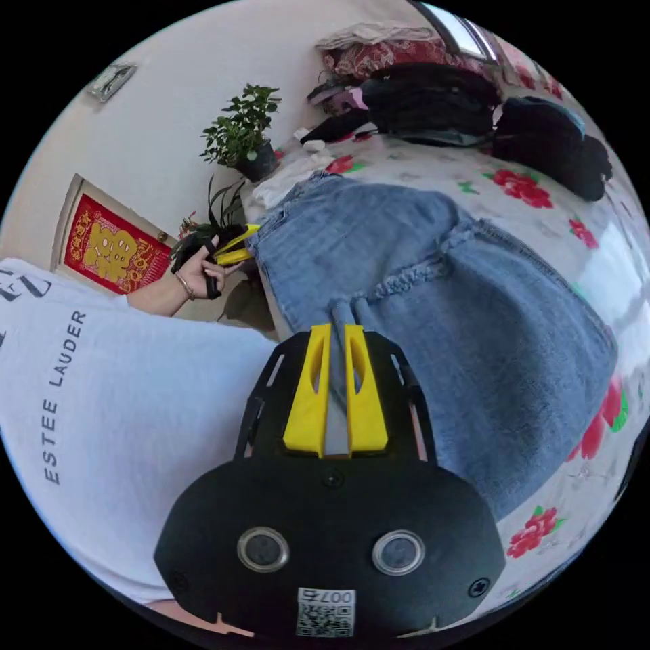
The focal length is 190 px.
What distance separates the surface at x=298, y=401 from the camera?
~74 millimetres.
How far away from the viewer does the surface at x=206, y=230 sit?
~930 millimetres.
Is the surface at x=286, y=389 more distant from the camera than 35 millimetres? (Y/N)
Y.
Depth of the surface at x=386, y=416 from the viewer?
~66 millimetres.
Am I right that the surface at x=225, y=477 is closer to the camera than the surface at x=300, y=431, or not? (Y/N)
Y.
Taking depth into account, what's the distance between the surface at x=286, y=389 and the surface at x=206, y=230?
~1273 millimetres.
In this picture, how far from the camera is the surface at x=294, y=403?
~73 millimetres.
